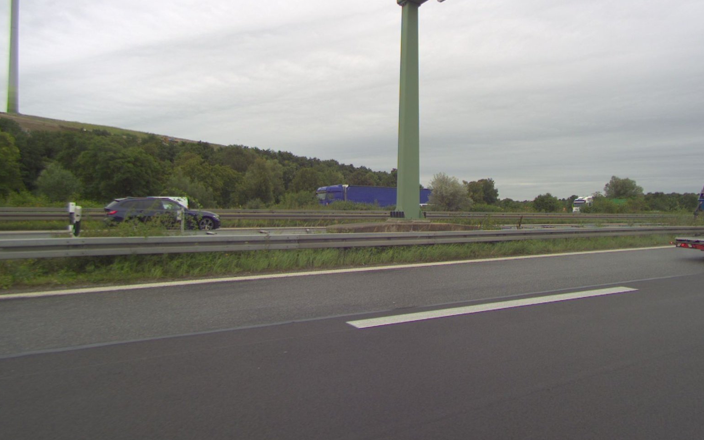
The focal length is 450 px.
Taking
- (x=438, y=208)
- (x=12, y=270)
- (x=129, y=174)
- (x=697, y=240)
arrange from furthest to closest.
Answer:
1. (x=129, y=174)
2. (x=438, y=208)
3. (x=697, y=240)
4. (x=12, y=270)

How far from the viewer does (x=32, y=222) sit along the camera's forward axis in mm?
16245

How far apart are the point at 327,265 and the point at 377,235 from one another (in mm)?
1958

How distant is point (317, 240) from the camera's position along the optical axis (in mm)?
10103

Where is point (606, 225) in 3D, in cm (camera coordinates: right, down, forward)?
(963, 21, 1688)

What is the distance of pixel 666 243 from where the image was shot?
41.4ft

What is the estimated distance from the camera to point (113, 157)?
5634 cm

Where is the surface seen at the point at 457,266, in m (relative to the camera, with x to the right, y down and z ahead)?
(2.29, 0.98, 9.78)

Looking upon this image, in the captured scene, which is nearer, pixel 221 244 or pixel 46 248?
pixel 46 248

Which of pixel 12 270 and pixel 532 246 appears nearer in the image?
pixel 12 270

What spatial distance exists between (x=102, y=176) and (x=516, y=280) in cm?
6301

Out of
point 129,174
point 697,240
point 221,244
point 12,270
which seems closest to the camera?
point 12,270

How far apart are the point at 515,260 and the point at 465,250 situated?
1813 mm

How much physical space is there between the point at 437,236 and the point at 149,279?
7235 millimetres

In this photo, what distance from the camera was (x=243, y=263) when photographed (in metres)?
9.01

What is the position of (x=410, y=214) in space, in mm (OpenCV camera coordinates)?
(1615, -164, 12354)

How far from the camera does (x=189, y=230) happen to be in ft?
34.0

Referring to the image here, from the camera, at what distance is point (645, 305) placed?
261 inches

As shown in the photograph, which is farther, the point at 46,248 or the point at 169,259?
the point at 169,259

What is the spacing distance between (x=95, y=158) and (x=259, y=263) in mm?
58322

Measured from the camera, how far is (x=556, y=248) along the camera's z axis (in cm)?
1404

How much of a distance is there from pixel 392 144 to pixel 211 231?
535cm

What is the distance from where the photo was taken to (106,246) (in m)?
7.84
